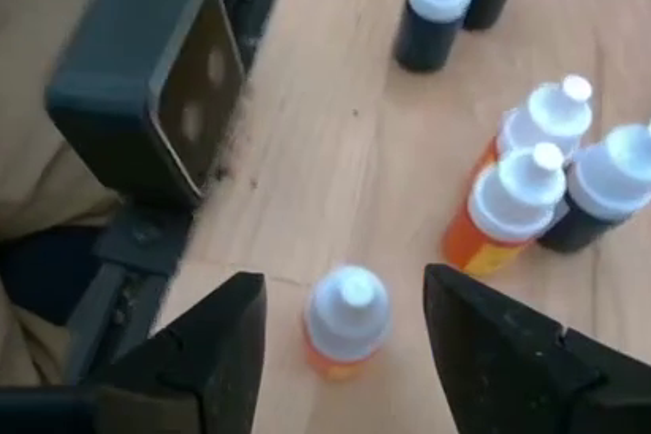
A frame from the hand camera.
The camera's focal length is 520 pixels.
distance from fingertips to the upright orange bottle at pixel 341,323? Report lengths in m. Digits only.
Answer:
0.015
